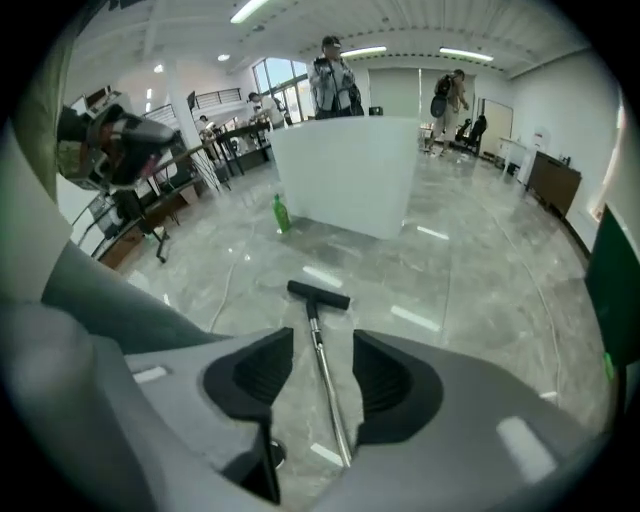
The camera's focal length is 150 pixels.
I'd like the distance from the camera to point (436, 323). (in meters)
0.464
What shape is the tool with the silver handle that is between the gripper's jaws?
It is shaped like a T, with a long straight handle and a bar across the end.
ok so point (235, 279) and the spot at (318, 295), which one is further away from the camera in this shot
point (235, 279)
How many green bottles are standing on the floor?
Just one.
What distance is point (440, 270) from the camera at? (in meters)
0.610
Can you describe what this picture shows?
A gripper points at a silver-handled tool with a black head on a shiny grey floor, with a white panel, a green bottle, tables and several people in a large bright room beyond.
